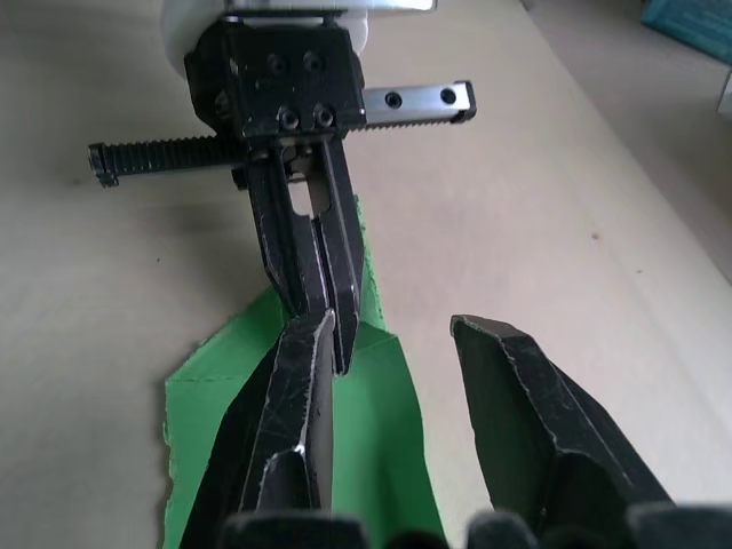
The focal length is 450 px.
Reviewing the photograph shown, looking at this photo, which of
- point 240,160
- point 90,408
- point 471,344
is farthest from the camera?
point 240,160

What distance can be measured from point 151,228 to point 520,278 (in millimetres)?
142

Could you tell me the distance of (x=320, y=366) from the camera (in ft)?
0.254

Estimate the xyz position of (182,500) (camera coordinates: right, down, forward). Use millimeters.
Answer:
(-48, 59, 115)

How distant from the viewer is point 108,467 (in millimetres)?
115

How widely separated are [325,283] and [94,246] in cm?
8.0

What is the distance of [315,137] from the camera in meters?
0.132

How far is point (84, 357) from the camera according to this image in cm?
12.9

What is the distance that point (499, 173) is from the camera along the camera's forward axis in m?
0.216

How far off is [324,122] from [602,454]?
0.104 m

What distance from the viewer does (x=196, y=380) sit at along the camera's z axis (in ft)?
0.432

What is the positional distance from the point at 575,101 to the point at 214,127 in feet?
0.741

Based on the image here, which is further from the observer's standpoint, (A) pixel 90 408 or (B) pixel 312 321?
(A) pixel 90 408

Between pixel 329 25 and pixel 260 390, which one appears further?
pixel 329 25

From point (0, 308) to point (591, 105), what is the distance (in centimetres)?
30.7

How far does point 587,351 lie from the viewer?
17.0 cm

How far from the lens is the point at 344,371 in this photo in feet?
0.464

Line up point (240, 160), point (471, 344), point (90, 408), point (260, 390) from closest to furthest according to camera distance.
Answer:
point (260, 390), point (471, 344), point (90, 408), point (240, 160)

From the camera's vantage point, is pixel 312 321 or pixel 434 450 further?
pixel 434 450

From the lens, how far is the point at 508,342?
0.078 meters

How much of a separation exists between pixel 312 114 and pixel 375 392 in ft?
0.280

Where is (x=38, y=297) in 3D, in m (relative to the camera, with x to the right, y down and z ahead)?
(-0.100, 0.008, 0.135)

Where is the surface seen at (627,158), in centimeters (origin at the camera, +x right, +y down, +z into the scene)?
(14.8, -6.4, 25.1)
